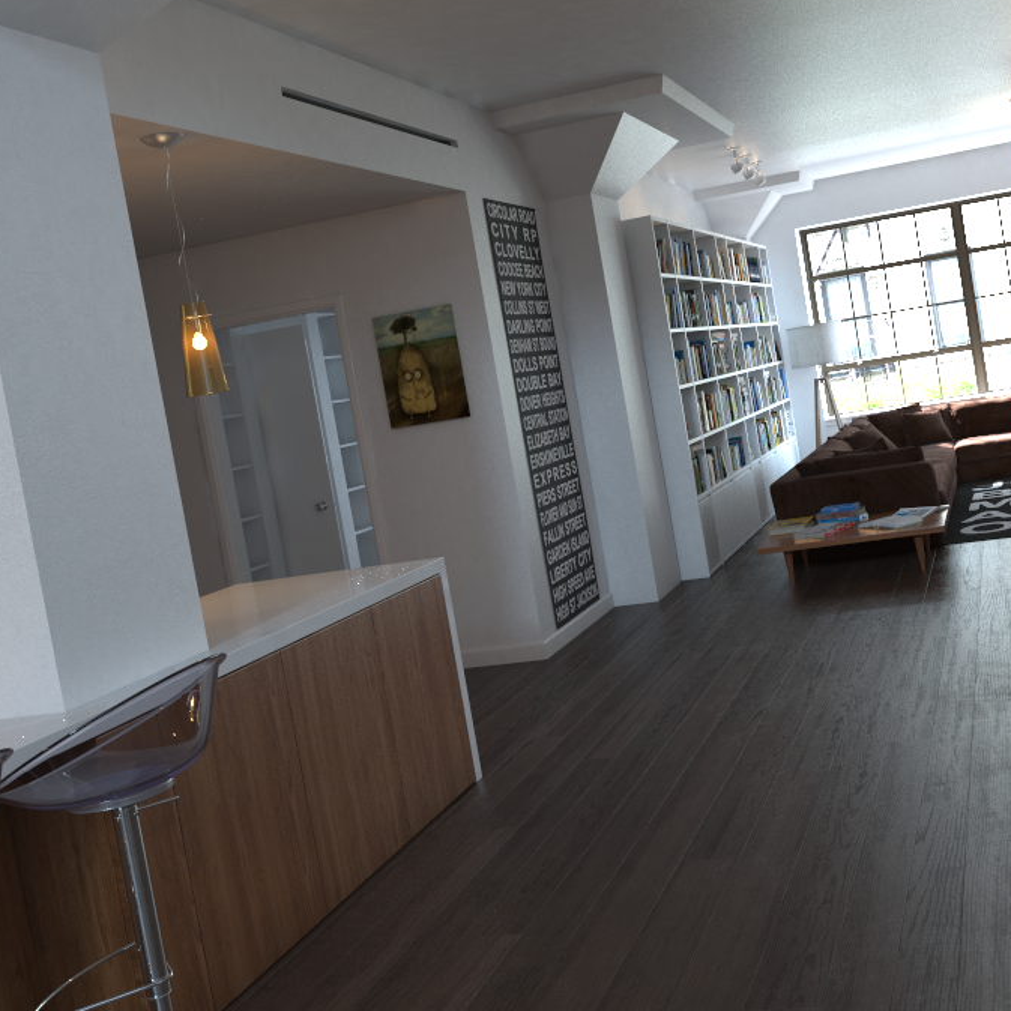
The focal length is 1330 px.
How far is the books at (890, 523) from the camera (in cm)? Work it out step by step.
Edge pixels: (858, 527), (924, 517)
Real span ≈ 39.9 cm
Span in pixels = √((924 − 858)² + (527 − 517)²) = 67 px
Depth = focal length × real span ÷ span in pixels = 1330 × 39.9 ÷ 67 = 792.0 cm
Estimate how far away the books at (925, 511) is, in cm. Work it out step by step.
Edge pixels: (895, 514), (948, 509)
Real span ≈ 32.8 cm
Span in pixels = √((948 − 895)² + (514 − 509)²) = 53 px
Depth = focal length × real span ÷ span in pixels = 1330 × 32.8 ÷ 53 = 823.1 cm
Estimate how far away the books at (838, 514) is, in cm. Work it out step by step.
Edge pixels: (815, 517), (867, 513)
Real span ≈ 32.7 cm
Span in pixels = √((867 − 815)² + (517 − 513)²) = 52 px
Depth = focal length × real span ÷ span in pixels = 1330 × 32.7 ÷ 52 = 836.4 cm
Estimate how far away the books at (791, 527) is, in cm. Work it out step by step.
Edge pixels: (769, 528), (813, 523)
Real span ≈ 28.4 cm
Span in pixels = √((813 − 769)² + (528 − 523)²) = 44 px
Depth = focal length × real span ÷ span in pixels = 1330 × 28.4 ÷ 44 = 858.5 cm
